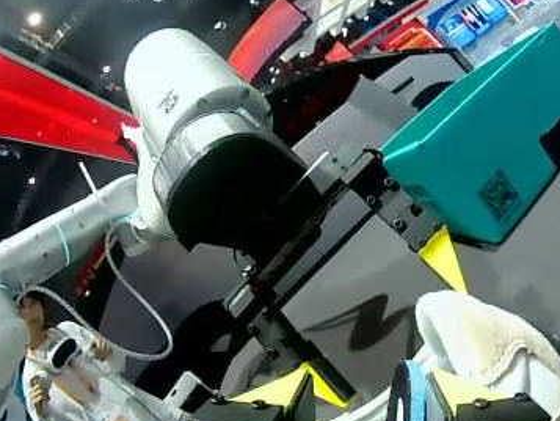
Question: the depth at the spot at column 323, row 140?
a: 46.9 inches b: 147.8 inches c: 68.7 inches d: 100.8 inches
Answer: d

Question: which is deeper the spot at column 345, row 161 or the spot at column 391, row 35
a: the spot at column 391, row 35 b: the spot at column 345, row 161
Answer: a

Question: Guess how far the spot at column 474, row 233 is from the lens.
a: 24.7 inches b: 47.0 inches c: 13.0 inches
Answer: c

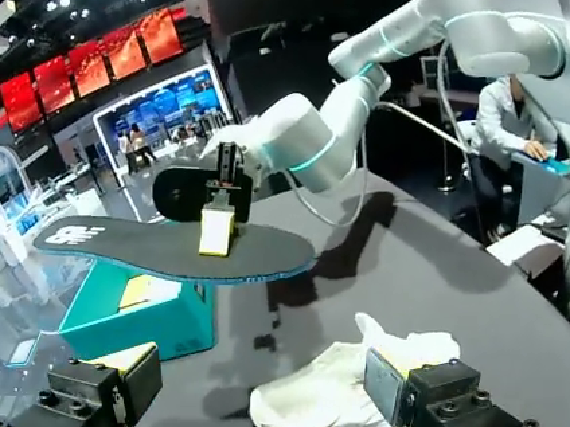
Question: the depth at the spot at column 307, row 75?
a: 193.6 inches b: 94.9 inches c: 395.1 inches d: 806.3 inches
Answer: b

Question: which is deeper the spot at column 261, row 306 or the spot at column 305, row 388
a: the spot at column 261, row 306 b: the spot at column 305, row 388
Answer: a

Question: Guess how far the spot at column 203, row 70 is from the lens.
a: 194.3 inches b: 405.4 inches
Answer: a

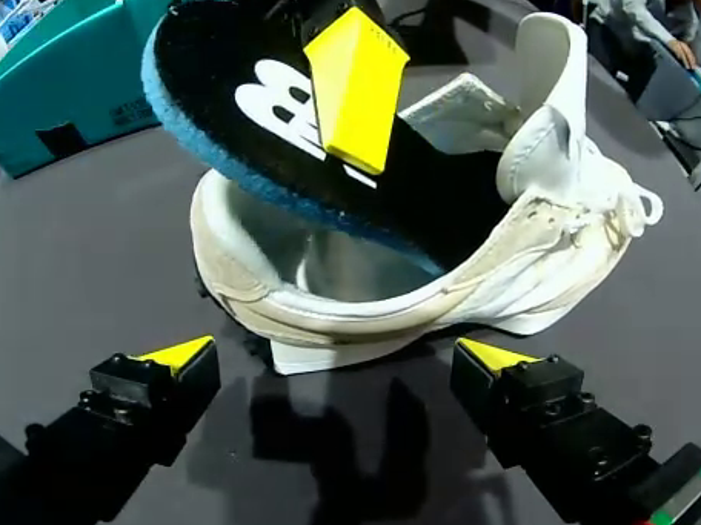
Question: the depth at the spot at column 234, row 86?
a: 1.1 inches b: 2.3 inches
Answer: b

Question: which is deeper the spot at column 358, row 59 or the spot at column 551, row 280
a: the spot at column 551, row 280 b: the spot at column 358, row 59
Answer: a

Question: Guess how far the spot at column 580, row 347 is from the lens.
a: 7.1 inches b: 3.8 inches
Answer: a

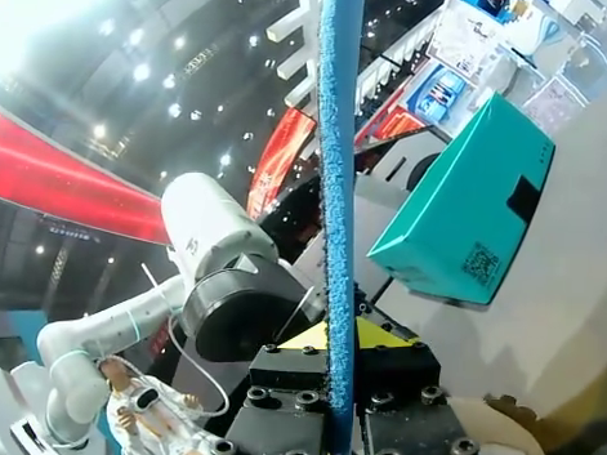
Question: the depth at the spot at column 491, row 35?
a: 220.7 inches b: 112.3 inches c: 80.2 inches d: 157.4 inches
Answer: d

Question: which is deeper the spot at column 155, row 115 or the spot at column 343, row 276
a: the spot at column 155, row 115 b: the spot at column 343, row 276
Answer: a

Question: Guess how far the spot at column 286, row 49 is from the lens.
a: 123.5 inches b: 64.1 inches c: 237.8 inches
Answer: c

